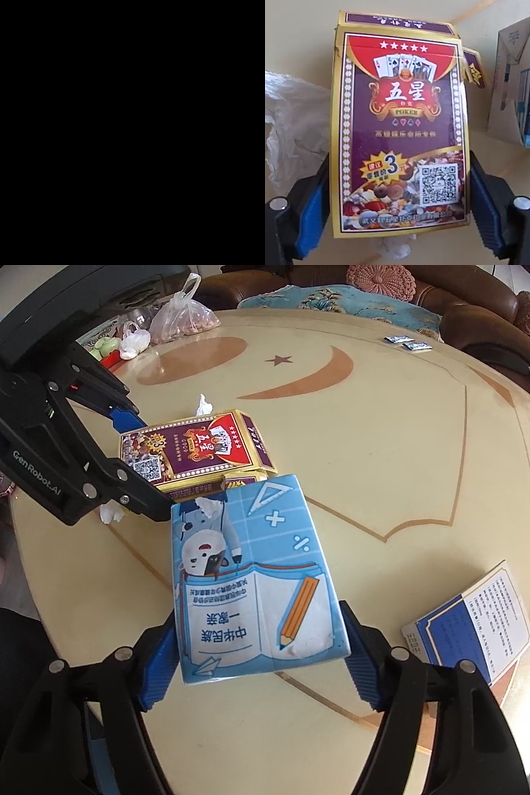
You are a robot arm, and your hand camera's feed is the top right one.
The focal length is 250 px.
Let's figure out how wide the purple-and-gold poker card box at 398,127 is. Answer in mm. Roughly 57 millimeters.
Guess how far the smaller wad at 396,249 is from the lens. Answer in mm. Roughly 115 millimeters.
